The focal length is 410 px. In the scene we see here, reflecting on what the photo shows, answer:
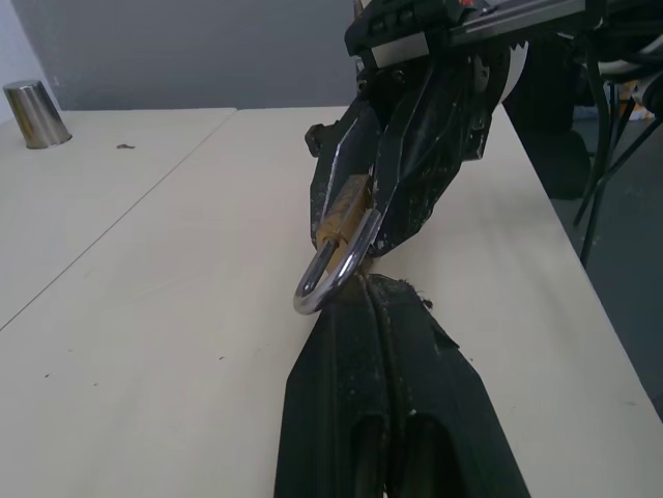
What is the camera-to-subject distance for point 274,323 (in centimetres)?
24.1

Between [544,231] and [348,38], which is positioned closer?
[348,38]

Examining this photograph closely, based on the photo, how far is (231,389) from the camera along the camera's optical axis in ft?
0.683

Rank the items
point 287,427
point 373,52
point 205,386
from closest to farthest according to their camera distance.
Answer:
1. point 287,427
2. point 373,52
3. point 205,386

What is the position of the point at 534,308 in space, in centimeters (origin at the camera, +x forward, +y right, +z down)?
(23.6, 11.8, 3.4)

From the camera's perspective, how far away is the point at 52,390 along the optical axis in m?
0.213

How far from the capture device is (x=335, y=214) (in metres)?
0.102

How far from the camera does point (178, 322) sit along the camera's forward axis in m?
0.248

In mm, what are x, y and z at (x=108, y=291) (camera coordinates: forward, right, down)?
(278, -154, 28)

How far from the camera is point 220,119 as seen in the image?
1.858ft

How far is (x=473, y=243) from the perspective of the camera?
286 millimetres

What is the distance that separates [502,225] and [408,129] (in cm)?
21.5

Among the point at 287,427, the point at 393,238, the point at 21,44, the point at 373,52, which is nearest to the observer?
the point at 287,427

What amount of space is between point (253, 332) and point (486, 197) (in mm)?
218

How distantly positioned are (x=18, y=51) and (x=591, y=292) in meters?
0.829

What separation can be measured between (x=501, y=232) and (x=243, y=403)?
8.27 inches

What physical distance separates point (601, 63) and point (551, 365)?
0.168m

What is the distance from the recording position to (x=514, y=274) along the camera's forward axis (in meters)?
0.260

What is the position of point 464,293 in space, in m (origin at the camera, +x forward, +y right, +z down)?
(0.248, 0.081, 0.026)

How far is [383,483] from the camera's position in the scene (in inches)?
2.39

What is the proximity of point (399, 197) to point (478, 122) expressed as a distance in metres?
0.064

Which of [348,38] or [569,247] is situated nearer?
[348,38]

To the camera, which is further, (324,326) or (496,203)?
(496,203)
